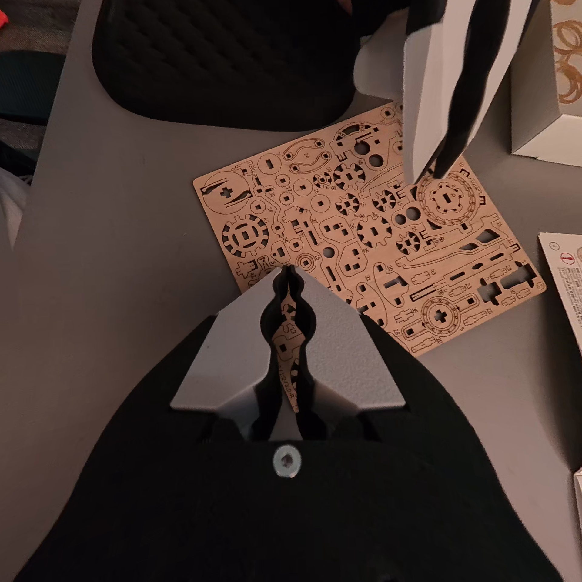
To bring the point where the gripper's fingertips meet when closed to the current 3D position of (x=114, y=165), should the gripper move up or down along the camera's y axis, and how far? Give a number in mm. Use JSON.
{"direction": "up", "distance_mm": 73}

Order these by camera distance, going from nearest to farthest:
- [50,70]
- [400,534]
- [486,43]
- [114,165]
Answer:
[400,534]
[486,43]
[114,165]
[50,70]

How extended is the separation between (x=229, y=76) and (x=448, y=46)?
127 millimetres

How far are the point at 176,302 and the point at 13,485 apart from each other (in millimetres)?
127

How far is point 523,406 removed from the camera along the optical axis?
149 millimetres

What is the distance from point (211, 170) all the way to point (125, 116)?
0.243ft

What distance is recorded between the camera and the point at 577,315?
14.8 centimetres

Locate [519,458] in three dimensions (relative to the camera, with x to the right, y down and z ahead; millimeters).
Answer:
(135, 98, 144)

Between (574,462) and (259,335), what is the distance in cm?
20.7

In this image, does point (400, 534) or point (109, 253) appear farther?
point (109, 253)

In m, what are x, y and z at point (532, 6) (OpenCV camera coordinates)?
(0.119, -0.140, 0.120)

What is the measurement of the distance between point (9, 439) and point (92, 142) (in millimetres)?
189

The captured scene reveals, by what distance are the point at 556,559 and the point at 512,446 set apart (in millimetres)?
59

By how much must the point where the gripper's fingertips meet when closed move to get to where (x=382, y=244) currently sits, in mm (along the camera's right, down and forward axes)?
(63, -18, 10)

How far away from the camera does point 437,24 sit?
9.6 centimetres

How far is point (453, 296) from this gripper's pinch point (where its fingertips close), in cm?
10.9

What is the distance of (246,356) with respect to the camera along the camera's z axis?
0.259 ft

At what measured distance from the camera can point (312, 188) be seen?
16.8 centimetres

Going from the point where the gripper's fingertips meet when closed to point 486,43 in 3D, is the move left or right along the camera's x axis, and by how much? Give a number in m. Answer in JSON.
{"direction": "right", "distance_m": 0.099}

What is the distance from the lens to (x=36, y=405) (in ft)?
0.46

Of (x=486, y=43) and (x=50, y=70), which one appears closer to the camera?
(x=486, y=43)

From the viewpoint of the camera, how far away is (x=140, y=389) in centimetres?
6.8

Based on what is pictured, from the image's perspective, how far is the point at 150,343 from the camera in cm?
14.8

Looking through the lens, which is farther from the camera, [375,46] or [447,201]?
[447,201]

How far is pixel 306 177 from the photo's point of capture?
6.66 inches

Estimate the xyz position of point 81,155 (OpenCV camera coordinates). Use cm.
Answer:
(-14.3, -9.3, 16.7)

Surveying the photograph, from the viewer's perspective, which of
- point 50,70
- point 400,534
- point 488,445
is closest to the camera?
point 400,534
